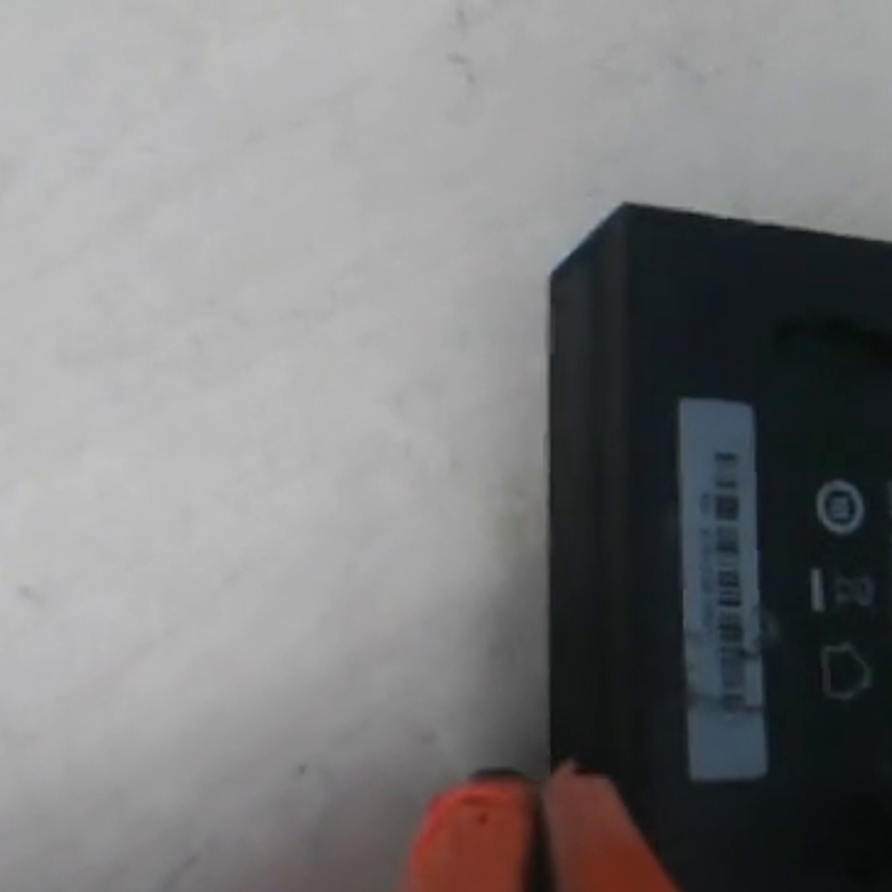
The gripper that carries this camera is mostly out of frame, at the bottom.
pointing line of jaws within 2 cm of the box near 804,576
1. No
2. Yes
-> 1. No
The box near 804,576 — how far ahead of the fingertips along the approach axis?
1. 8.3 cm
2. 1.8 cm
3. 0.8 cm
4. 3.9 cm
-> 2. 1.8 cm
